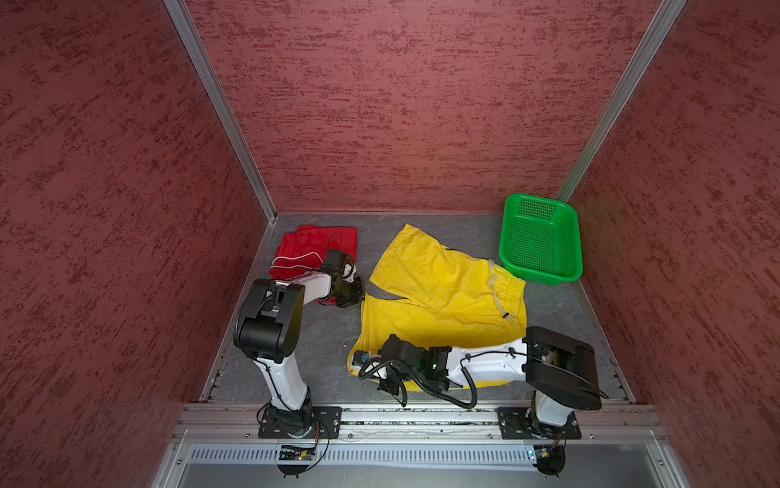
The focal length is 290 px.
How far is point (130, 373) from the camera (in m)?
0.615
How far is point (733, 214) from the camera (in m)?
0.598
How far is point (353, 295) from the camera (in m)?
0.889
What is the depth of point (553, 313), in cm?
96.2
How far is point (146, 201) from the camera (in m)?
0.652
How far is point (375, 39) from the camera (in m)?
0.774
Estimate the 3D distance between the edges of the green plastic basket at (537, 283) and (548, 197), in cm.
39.9
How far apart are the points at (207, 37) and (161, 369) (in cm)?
85.2
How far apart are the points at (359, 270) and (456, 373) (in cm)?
57.2
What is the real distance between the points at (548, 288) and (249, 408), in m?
0.984
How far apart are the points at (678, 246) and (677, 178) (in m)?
0.166
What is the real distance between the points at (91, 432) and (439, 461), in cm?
70.3
